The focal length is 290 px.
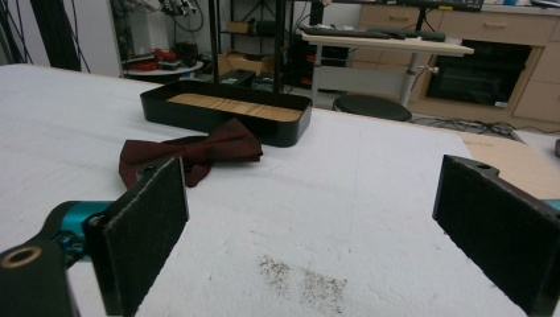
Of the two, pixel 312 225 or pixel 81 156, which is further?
pixel 81 156

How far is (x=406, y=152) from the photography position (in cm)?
32.0

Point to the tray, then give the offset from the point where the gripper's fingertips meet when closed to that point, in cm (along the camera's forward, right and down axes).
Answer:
(225, 114), offset (19.8, -6.7, -5.7)

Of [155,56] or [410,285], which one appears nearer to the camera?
[410,285]

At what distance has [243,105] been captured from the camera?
1.295ft

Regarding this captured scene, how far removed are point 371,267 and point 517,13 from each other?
8.968 feet

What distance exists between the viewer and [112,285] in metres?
0.061

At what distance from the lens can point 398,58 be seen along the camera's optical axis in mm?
2243

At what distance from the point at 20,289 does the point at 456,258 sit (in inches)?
8.54

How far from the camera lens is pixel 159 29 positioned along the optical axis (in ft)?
9.362

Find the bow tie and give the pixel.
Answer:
[190,155]

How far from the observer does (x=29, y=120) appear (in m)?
0.334

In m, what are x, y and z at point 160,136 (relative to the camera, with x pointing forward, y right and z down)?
(0.317, -0.131, -0.025)

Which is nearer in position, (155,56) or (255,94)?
(255,94)

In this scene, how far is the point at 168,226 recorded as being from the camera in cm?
8.3

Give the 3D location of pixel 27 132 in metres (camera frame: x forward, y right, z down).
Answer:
(0.307, -0.272, -0.028)

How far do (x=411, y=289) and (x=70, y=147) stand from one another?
320 millimetres

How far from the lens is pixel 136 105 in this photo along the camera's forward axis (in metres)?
0.399

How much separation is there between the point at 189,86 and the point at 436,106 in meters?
2.540
